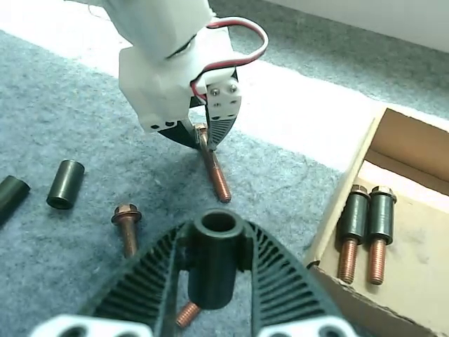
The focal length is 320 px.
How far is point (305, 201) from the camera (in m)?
0.253
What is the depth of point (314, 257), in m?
0.174
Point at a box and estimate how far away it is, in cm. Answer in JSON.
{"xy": [403, 156], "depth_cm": 27.5}
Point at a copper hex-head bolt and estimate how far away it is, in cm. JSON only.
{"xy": [381, 219], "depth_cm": 22.7}
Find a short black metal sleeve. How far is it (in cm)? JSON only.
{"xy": [64, 189], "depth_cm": 22.8}
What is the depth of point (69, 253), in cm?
21.6
